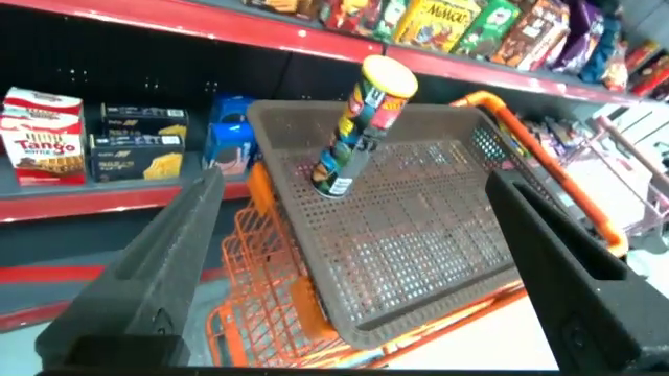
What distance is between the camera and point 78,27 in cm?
67.9

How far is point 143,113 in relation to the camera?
709 mm

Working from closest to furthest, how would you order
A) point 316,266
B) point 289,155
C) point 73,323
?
point 73,323
point 316,266
point 289,155

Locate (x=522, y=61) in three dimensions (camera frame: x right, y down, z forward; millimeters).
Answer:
(552, -364, 989)

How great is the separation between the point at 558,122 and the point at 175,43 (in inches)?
79.40

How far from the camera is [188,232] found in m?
0.092

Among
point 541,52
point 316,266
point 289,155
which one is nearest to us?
point 316,266

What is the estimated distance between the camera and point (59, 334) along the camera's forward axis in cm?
6.2

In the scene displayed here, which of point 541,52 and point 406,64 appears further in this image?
point 541,52

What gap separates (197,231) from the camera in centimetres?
9.8

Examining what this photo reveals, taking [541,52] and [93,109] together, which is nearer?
[93,109]

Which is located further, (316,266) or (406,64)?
(406,64)

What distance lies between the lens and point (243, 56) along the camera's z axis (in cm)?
86.8

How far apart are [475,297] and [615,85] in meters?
1.456

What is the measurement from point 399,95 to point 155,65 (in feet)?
2.135

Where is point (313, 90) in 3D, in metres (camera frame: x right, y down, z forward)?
(-0.056, -0.292, 1.043)

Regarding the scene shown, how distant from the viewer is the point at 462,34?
2.531 feet

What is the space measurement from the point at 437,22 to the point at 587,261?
730 millimetres

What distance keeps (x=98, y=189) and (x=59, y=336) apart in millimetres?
734

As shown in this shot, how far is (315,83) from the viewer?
40.36 inches

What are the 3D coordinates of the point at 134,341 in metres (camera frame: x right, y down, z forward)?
(-0.036, 0.028, 0.062)

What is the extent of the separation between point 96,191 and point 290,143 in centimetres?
41.1

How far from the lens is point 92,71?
2.472ft
